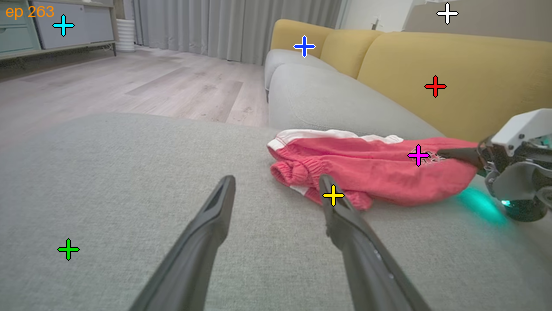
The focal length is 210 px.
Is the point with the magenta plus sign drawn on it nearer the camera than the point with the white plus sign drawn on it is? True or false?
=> True.
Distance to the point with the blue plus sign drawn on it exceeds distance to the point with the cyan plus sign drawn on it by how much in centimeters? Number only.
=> 96.3
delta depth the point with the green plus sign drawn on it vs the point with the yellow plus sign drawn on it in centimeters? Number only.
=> 5.9
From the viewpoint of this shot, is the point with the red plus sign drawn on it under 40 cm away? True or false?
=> False.
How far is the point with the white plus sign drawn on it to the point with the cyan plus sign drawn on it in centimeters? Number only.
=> 273.0
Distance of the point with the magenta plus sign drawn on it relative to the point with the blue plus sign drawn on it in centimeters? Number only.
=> 263.5
